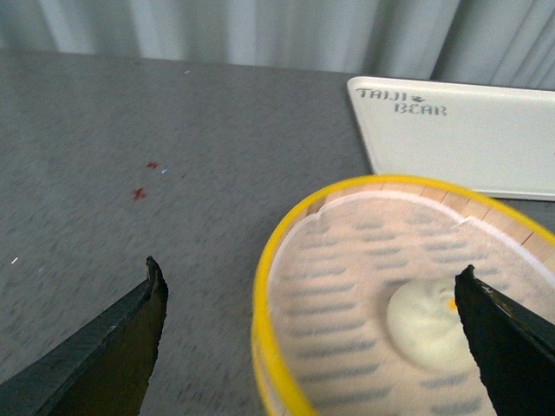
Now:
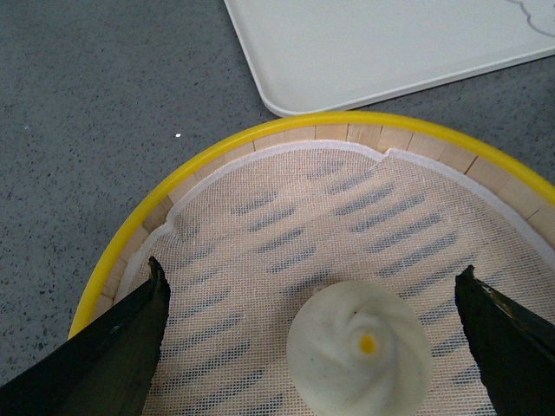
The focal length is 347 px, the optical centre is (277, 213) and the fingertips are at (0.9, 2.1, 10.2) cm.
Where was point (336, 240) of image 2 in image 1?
[421, 263]
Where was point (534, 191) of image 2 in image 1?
out of view
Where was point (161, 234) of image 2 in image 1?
[312, 219]
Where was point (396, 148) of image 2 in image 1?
[474, 217]
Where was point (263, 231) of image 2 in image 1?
[372, 243]
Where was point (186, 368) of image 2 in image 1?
[311, 307]
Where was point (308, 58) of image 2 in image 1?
[407, 154]
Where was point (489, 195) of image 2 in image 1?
[537, 263]
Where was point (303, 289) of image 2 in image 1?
[396, 283]
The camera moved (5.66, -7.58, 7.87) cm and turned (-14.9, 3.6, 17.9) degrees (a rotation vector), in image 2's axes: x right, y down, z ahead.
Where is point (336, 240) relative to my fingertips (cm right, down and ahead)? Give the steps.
In image 1: (421, 263)
Lens distortion: small
Corrected for the turn = (421, 263) rotated by (14.9, -3.6, -17.9) degrees = (392, 131)
Disparity in y = 131 − 240 = -109 px
Pixels from centre = 131 − 213 = -82 px
Depth = (focal length × move down − pixels from centre × move ahead) / disparity = (347 × (-7.58) − (-82) × 7.87) / (-109) = (-2630.26 − (-645.34)) / (-109) = -1984.92 / (-109) = 18.2 cm
Right of the camera = (x − centre x) × depth / focal length = (336 − 277) × 18.2 / 347 = 3.1 cm
Down from the camera = (y − centre y) × depth / focal length = (240 − 213) × 18.2 / 347 = 1.4 cm
Offset = (right, down, depth) − fingertips = (3.1, 1.4, 18.2) − (0.9, 2.1, 10.2) = (2.2, -0.7, 8.0) cm
If I closed now, would that point be between the fingertips? no
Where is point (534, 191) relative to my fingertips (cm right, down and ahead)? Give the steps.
In image 1: out of view, so can't triangulate
Depth ≈ 15.1 cm
Right of the camera = (x − centre x) × depth / focal length = (534 − 277) × 15.1 / 347 = 11.2 cm
Down from the camera = (y − centre y) × depth / focal length = (191 − 213) × 15.1 / 347 = -1.0 cm
Offset = (right, down, depth) − fingertips = (11.2, -1.0, 15.1) − (0.9, 2.1, 10.2) = (10.3, -3.1, 4.9) cm
If I closed now, would that point be between the fingertips? no
